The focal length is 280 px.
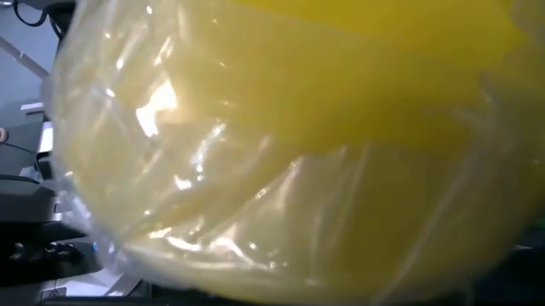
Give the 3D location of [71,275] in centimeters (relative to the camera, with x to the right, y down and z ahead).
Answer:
(-24.2, 15.2, 33.5)

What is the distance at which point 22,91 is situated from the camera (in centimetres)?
151.3

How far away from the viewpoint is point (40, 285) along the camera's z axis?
32.0cm

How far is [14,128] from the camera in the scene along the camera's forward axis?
1424 mm

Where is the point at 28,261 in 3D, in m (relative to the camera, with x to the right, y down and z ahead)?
(-0.277, 0.126, 0.315)

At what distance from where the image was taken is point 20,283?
0.308 m

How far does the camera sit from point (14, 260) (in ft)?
1.002

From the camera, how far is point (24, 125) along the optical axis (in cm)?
142.4

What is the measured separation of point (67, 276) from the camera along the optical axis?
0.334 m

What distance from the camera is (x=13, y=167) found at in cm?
131.6

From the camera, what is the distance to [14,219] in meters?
0.323

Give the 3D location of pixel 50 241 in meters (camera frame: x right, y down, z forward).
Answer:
(-0.271, 0.112, 0.340)
